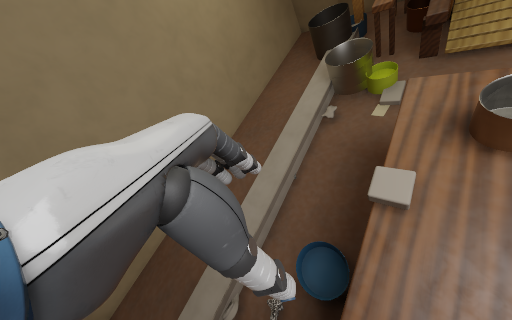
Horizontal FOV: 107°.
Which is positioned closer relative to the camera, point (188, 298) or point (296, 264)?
point (296, 264)

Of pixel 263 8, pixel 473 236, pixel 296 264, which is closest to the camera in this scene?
pixel 473 236

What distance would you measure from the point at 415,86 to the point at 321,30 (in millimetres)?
1694

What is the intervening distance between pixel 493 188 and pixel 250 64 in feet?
7.96

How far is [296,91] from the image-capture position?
2.28 meters

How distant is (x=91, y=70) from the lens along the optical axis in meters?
1.34

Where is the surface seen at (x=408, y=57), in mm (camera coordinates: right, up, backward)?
(1387, 932, -1742)

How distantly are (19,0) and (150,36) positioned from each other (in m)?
0.69

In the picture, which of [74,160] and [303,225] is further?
[303,225]

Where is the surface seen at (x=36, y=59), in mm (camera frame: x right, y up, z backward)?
(-1315, 602, -1148)

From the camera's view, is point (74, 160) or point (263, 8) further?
point (263, 8)

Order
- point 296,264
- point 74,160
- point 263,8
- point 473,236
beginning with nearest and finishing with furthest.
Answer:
point 74,160 < point 473,236 < point 296,264 < point 263,8

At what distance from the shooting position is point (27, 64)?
3.692 ft

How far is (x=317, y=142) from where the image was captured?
167.8 cm

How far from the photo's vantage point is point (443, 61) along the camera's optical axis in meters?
1.54

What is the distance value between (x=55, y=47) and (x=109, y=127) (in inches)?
21.37

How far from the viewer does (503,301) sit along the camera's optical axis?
40.6cm

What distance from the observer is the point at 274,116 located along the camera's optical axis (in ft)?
7.23

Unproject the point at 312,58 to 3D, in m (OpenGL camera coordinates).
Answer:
(0.751, 1.349, -2.546)

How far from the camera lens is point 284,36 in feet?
9.42

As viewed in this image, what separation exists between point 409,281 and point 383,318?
0.11 metres

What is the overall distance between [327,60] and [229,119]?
3.959 ft

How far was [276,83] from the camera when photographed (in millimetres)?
2621
